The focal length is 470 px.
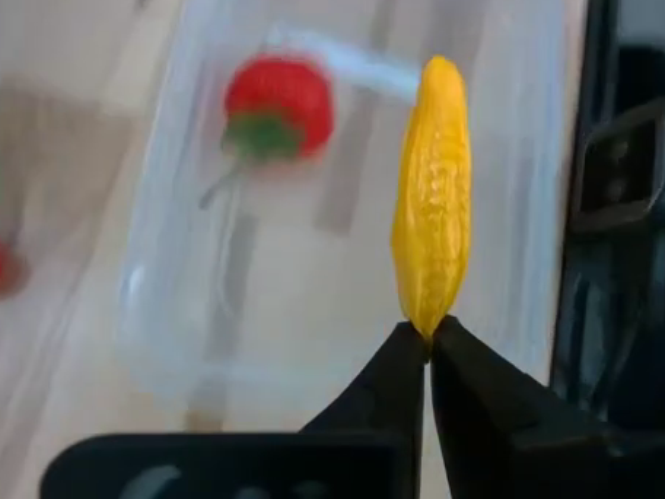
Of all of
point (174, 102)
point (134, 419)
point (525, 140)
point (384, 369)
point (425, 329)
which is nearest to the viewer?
point (384, 369)

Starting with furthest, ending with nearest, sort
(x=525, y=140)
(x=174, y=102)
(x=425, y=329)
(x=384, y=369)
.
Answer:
(x=525, y=140)
(x=174, y=102)
(x=425, y=329)
(x=384, y=369)

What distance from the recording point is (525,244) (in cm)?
20.8

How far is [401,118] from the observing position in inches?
8.23

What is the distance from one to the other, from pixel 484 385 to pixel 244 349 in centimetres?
12.3

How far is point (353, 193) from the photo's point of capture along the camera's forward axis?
19.8 centimetres

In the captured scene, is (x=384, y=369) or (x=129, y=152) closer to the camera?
(x=384, y=369)

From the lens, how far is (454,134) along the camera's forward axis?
11.0 centimetres

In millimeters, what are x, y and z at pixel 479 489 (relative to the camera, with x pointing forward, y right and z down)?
(67, 22, 35)

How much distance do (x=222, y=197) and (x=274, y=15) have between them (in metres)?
0.085

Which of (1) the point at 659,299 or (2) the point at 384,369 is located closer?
(2) the point at 384,369

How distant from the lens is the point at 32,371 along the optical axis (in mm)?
165

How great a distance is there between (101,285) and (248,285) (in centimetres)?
5.0

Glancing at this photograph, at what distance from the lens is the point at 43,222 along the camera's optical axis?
175 millimetres

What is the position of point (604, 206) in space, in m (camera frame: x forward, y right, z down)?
(0.196, 0.119, -0.019)

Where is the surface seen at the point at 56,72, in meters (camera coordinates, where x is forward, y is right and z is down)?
(0.186, -0.102, -0.066)

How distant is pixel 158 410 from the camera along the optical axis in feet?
0.556

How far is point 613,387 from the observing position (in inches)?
7.83

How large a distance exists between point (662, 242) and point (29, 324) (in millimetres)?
231

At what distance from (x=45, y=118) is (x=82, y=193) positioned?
1.21 inches

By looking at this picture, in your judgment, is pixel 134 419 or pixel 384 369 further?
pixel 134 419

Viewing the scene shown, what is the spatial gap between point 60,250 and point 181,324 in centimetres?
4.9

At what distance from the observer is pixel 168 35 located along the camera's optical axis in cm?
19.7
